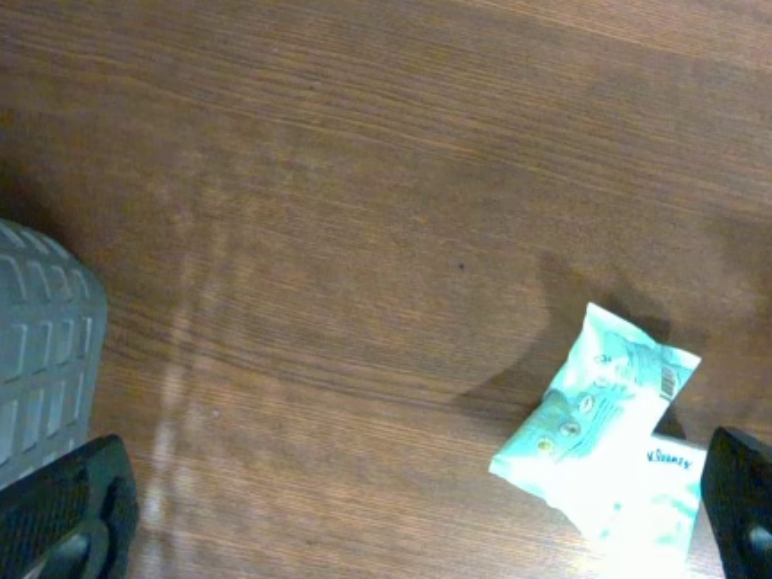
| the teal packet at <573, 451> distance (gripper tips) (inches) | 10.6 |
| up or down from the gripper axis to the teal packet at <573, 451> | down |
